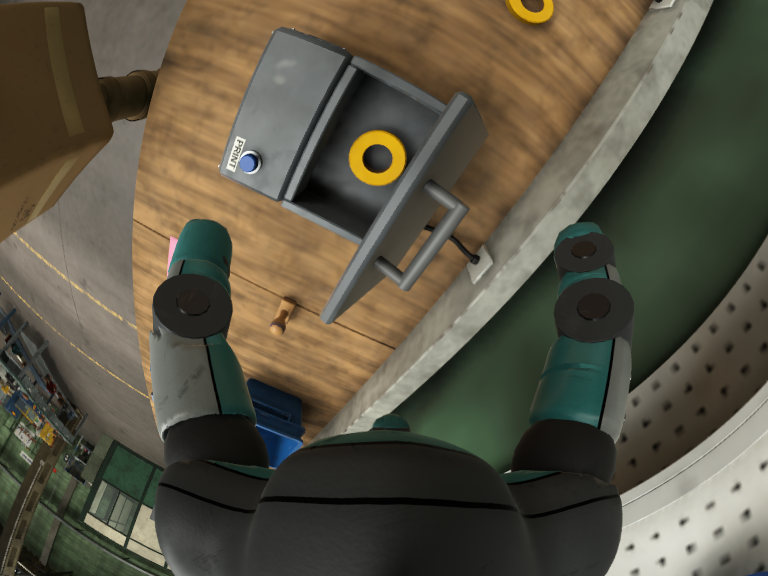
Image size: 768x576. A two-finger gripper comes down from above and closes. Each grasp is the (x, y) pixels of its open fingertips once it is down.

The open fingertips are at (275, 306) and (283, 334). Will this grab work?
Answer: Yes

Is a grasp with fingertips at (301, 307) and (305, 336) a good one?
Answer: No

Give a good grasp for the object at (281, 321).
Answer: [[269, 314], [292, 326]]

